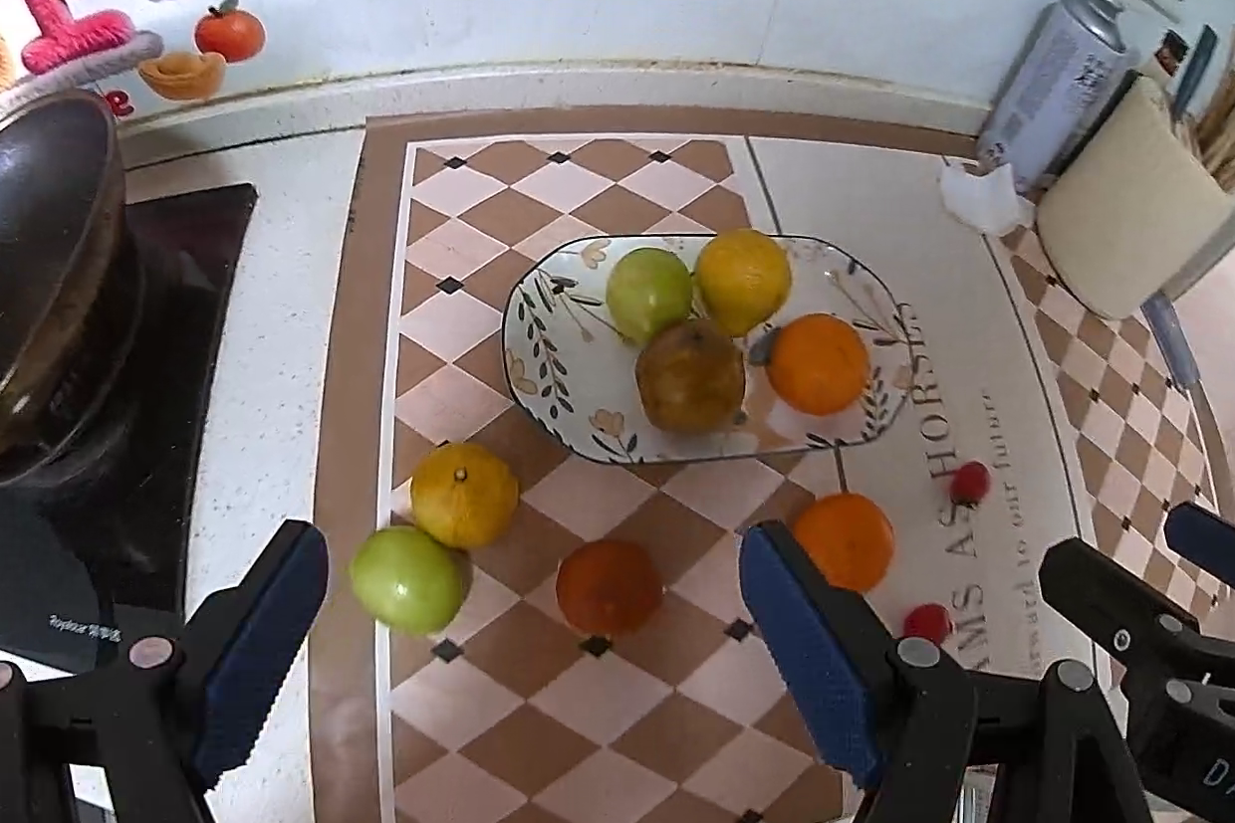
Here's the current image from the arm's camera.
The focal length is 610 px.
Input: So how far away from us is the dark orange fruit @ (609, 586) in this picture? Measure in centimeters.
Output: About 27.9 cm
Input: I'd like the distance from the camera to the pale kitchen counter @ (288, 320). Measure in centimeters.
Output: About 40.8 cm
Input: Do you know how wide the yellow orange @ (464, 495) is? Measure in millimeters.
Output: About 58 mm
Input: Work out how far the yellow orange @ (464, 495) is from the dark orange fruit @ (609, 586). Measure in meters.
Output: About 0.084 m
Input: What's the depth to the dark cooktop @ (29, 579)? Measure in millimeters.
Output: About 311 mm
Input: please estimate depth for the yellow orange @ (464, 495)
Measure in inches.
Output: About 11.7 in
